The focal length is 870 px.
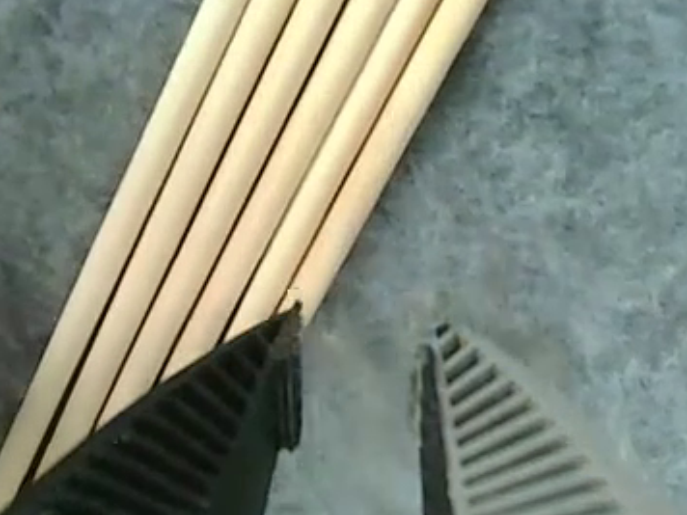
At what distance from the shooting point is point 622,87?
12.6 centimetres

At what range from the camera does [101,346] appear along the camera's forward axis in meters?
0.147

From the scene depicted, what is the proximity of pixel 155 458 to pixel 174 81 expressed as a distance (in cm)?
5.4

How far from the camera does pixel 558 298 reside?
14.1 cm

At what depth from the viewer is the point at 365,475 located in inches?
6.30

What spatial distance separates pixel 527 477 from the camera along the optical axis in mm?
96

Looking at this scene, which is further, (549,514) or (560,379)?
(560,379)

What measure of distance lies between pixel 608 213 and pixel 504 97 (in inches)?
0.98

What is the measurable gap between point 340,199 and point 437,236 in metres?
0.017

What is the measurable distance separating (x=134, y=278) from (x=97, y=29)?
0.040 meters

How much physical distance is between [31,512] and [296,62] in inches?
2.65

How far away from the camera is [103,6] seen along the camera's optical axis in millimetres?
125

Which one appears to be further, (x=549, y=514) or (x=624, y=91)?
(x=624, y=91)

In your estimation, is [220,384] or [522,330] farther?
[522,330]

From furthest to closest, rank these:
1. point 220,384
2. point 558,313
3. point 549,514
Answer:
point 558,313, point 220,384, point 549,514

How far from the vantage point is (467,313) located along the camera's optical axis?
0.144 m

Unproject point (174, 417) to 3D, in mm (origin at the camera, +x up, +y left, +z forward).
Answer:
(-20, 21, 108)

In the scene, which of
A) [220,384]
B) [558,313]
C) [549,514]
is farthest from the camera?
[558,313]

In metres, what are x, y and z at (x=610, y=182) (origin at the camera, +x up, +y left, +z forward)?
(0.011, -0.041, 0.132)

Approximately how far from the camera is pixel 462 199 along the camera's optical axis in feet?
0.444

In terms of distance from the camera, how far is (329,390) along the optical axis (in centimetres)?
15.2

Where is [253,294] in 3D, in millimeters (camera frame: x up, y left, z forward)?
(-6, 15, 142)

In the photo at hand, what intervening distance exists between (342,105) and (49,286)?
60 mm
